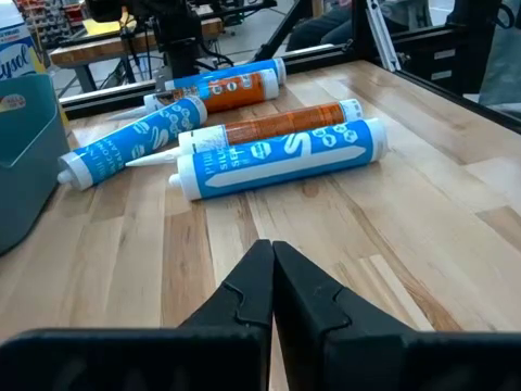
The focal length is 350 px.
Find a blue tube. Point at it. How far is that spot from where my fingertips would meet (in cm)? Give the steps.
Where the fingertips would meet: at (278, 260), depth ≈ 11.0 cm
Blue tube: at (223, 172), depth ≈ 35.2 cm
Ahead = object depth − fingertip depth = 35.2 − 11.0 = 24.2 cm
Right of the fingertips ≈ -3.3 cm
Down from the fingertips ≈ -4.6 cm
Straight-line distance = √(ahead² + right² + down²) = √(24.2² + (-3.3)² + (-4.6)²) = 24.9 cm
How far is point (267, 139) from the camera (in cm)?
36.5
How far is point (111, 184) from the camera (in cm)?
44.3
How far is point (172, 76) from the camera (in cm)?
66.2
